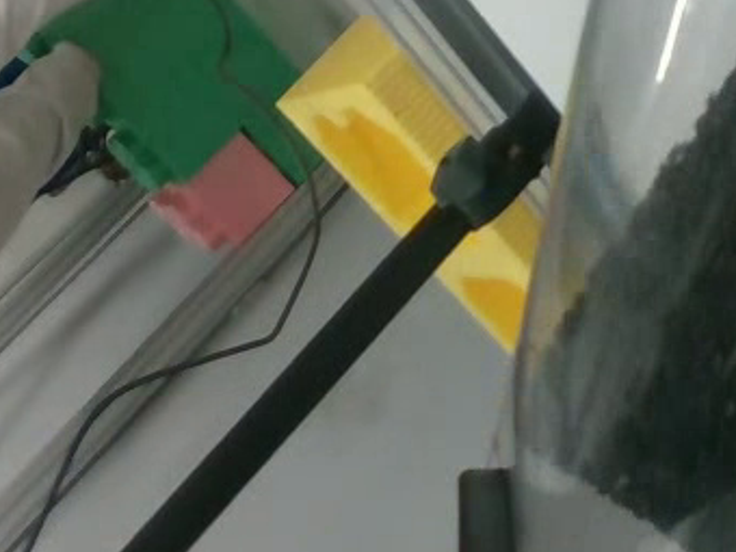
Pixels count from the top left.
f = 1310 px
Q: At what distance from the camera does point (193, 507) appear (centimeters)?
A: Its depth is about 57.1cm.
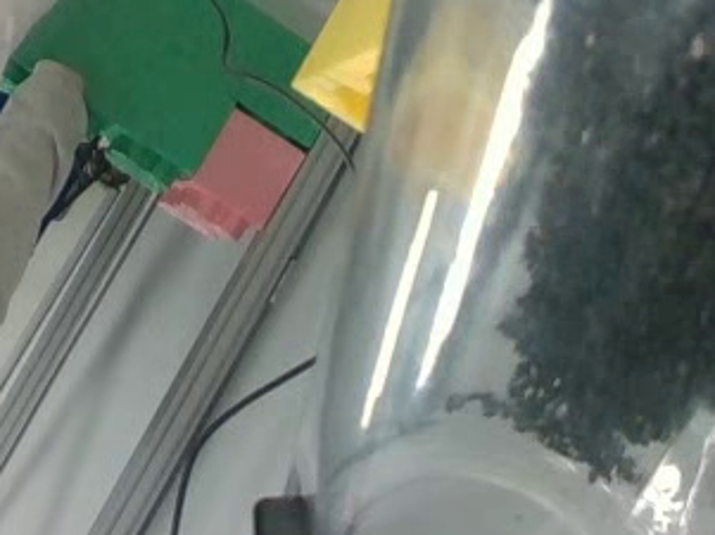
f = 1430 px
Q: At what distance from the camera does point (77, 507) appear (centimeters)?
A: Its depth is about 283.9cm.
